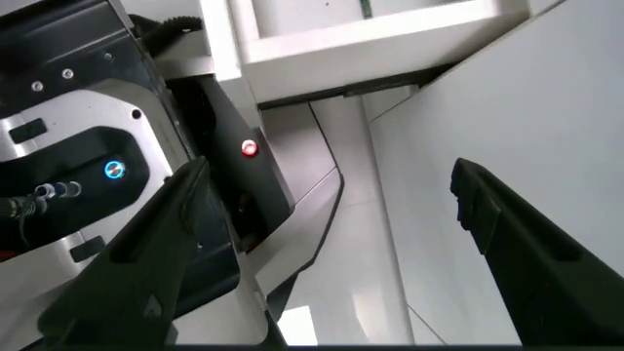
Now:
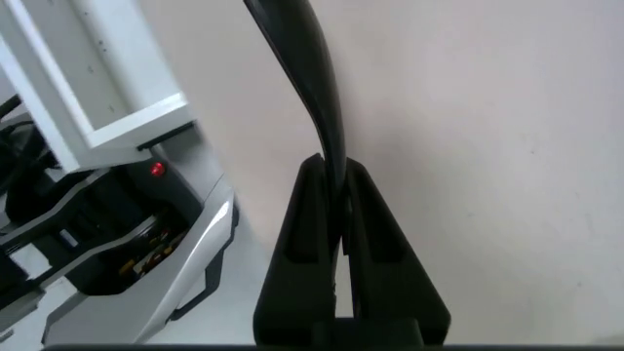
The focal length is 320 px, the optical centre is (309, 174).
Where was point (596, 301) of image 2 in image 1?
out of view
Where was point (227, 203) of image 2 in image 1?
[323, 211]
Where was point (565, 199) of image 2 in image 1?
out of view
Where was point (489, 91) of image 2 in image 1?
out of view
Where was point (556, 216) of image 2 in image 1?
out of view
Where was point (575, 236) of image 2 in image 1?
out of view
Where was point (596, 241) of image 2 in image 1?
out of view
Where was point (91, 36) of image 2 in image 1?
out of view
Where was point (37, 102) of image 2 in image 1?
out of view
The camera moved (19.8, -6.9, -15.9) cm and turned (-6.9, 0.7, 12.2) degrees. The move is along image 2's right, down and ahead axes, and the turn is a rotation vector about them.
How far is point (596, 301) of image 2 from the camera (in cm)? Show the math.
Same point in image 1: out of view, so can't triangulate
Estimated depth ≈ 14.3 cm
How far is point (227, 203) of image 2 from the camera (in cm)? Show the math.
Same point in image 1: (323, 211)
Lens distortion: small
Without the rotation = (323, 211) rotated by (6.9, -0.7, -12.2) degrees = (322, 169)
Shift in x = 322 - 227 = 95 px
Pixels from centre = 322 - 309 = 13 px
Depth = (focal length × move right - pixels from centre × move ahead) / shift = (320 × 19.8 - 13 × (-15.9)) / 95 = (6336 - (-206.7)) / 95 = 6542.7 / 95 = 68.9 cm
